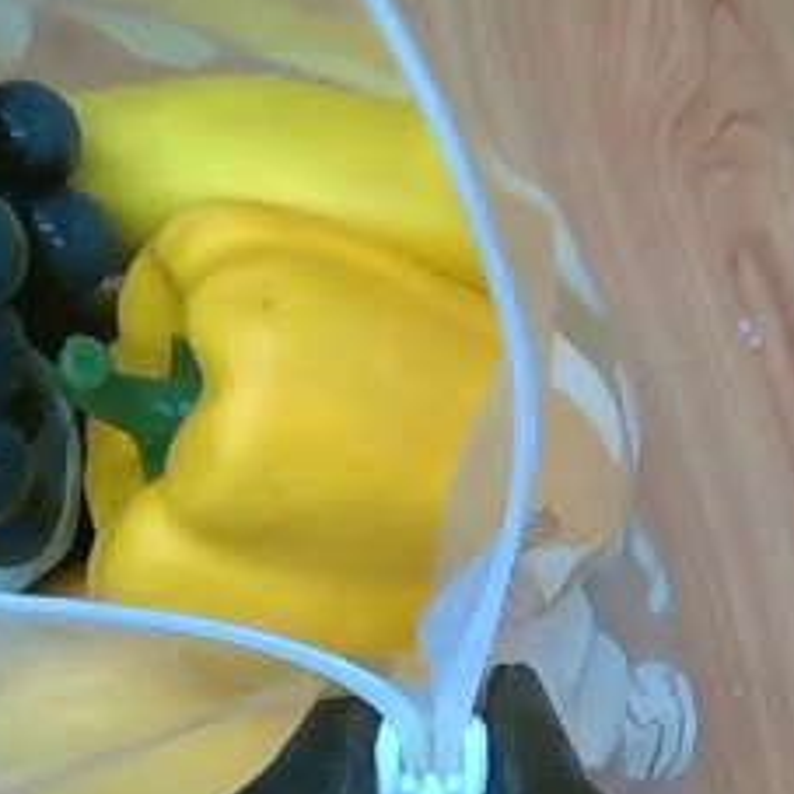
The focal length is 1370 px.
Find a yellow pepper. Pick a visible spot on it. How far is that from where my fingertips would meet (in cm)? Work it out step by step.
Where the fingertips would meet: pixel (444, 698), depth ≈ 14.9 cm
Yellow pepper: pixel (271, 477), depth ≈ 18.8 cm
Ahead = object depth - fingertip depth = 18.8 - 14.9 = 3.9 cm
Right of the fingertips ≈ -2.6 cm
Down from the fingertips ≈ -2.5 cm
Distance = sqrt(ahead^2 + right^2 + down^2) = sqrt(3.9^2 + (-2.6)^2 + (-2.5)^2) = 5.3 cm
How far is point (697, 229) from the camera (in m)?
0.417
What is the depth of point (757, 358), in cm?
41.3
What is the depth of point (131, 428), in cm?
20.5
